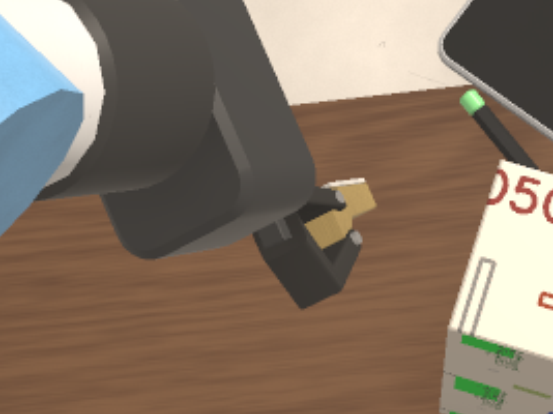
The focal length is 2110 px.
Operator: I need to know which of the spot at (545,114) and the spot at (168,251) is farther from the camera.
Robot: spot at (545,114)
Operator: What's the length of the vector from the spot at (328,282) to the spot at (508,13) (cm)?
Robot: 26.7
Operator: does the spot at (328,282) sit closer to the lens than the spot at (518,104) does
(yes/no)
Robot: yes
Operator: Estimate the distance from the camera to the spot at (508,13). Answer in cm.
Robot: 92.1
